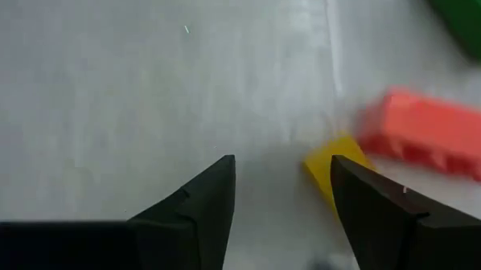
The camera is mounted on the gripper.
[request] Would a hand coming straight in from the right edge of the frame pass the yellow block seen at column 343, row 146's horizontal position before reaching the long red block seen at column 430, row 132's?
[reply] no
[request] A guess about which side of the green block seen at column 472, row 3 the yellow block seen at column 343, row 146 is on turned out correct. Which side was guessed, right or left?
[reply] left
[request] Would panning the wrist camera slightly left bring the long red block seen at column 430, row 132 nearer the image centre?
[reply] no
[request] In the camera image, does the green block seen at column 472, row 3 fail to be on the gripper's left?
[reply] yes
